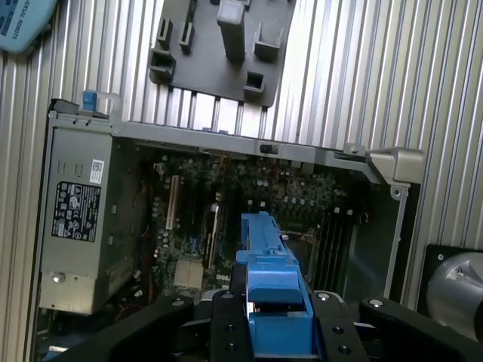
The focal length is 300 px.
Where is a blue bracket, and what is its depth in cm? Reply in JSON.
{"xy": [282, 333], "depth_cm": 10.6}
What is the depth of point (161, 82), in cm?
48.6
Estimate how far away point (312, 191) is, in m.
0.48
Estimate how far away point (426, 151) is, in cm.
49.3
